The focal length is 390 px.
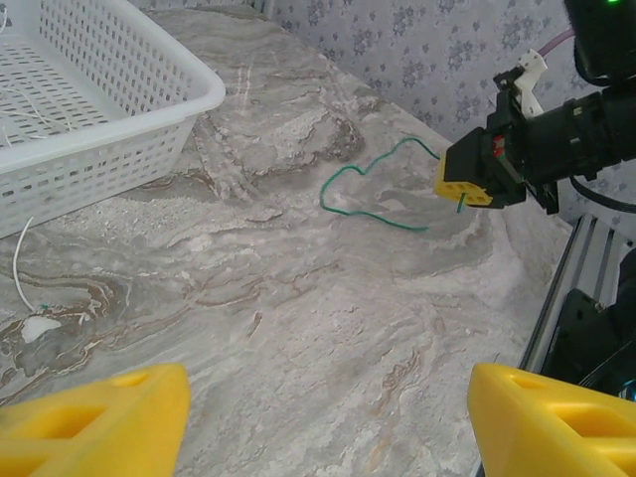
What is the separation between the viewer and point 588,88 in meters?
0.545

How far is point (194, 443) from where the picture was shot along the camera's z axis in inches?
9.67

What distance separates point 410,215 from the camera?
469 millimetres

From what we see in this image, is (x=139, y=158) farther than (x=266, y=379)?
Yes

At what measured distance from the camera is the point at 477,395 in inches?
3.53

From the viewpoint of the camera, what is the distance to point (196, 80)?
1.114ft

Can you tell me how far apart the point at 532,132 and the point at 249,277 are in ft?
0.851

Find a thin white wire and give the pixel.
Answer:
(15, 272)

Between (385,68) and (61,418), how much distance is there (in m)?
0.746

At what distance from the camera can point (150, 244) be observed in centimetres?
33.1

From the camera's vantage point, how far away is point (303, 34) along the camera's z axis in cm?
78.2

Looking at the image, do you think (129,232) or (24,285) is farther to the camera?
(129,232)

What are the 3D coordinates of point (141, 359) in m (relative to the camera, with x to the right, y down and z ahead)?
(-0.126, 0.084, 0.269)

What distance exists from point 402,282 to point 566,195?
403 mm

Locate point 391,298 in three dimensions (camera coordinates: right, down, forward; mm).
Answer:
(65, 57, 375)

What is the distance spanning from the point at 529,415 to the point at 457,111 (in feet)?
2.229

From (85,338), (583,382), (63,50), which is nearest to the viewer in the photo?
(85,338)

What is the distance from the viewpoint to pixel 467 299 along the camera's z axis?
405mm
